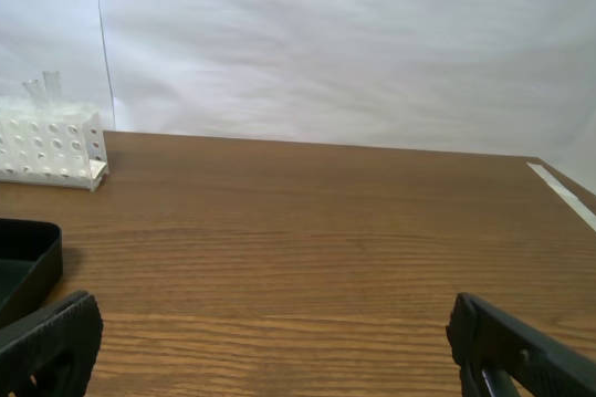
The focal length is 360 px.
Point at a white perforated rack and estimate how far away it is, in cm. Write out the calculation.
Pixel: (3, 139)
Opposite edges: (11, 180), (17, 99)
Span in pixels = √((17 − 11)² + (180 − 99)²) = 81 px
Physical span ≈ 9.9 cm
Distance = focal length × physical span / span in pixels = 360 × 9.9 / 81 = 44.0 cm
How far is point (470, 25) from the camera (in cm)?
55.8
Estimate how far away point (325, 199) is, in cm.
49.1
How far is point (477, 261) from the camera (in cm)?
40.9
